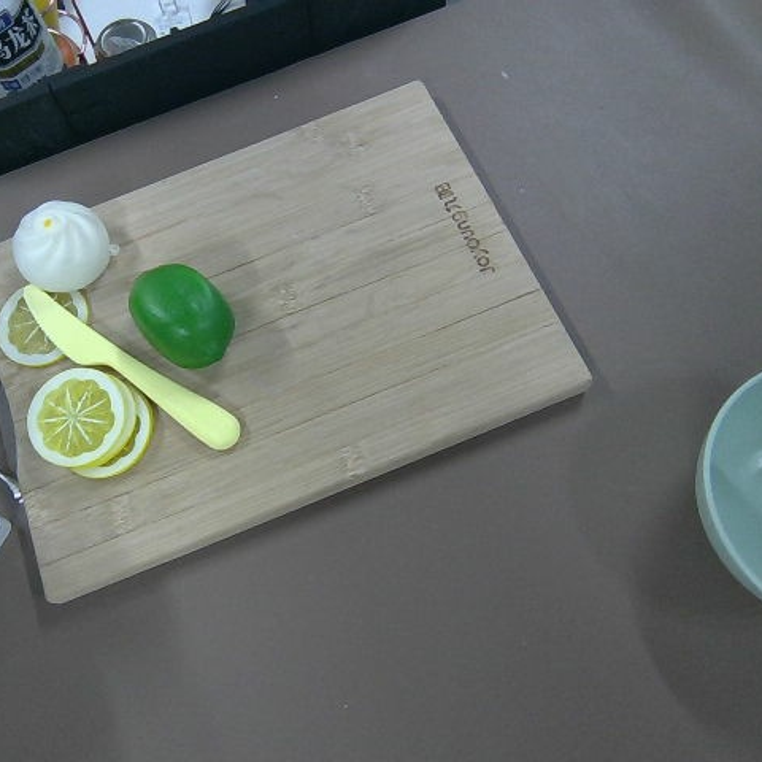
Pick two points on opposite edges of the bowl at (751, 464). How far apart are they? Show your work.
Physical size ≈ 10.5 cm
Edges: (750, 380), (750, 589)
Size in pixels = 589 - 380 = 209 px
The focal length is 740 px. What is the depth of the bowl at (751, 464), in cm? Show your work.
Distance from the camera = focal length * physical size / size in pixels = 740 * 10.5 / 209 = 37.2 cm
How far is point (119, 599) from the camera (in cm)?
41.9
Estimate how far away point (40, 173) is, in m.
0.528
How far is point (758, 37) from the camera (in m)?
0.507
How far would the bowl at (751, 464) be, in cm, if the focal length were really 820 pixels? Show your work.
Distance from the camera = focal length * physical size / size in pixels = 820 * 10.5 / 209 = 41.2 cm
